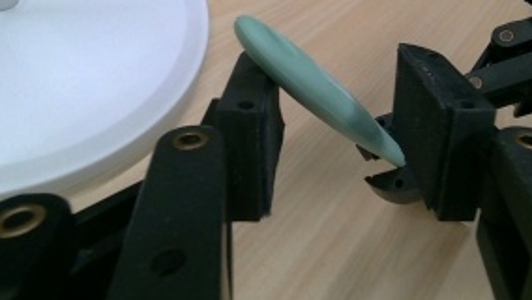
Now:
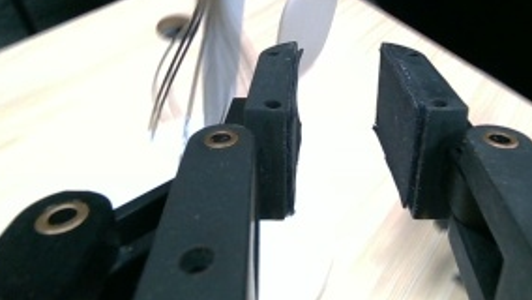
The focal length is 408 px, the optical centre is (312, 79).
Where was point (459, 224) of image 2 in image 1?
on the gripper
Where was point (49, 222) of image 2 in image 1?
on the gripper
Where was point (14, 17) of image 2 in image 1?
out of view
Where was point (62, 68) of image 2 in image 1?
out of view
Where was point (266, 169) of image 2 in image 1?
on the gripper
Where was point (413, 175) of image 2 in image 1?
on the gripper
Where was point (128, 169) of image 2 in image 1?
out of view
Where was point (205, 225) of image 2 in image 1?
on the gripper
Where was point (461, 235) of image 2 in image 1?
on the gripper
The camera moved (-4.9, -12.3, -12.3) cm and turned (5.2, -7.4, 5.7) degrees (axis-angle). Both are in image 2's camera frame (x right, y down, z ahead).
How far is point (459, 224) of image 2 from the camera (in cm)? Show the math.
Match in image 1: it moves with the camera, so can't triangulate
Depth by eye ≈ 8.2 cm
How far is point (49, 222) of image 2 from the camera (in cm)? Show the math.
Match in image 1: it moves with the camera, so can't triangulate
Depth by eye ≈ 5.7 cm
